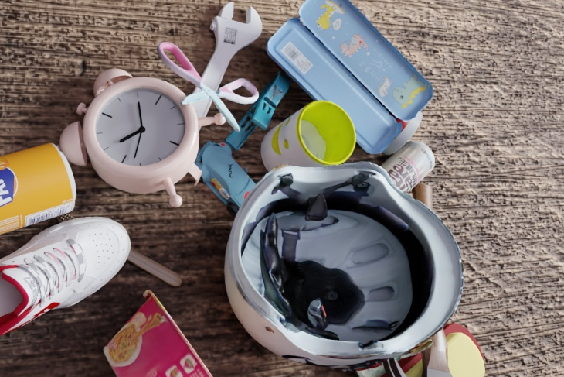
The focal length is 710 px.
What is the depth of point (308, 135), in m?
0.862
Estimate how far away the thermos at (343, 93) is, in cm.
97.6
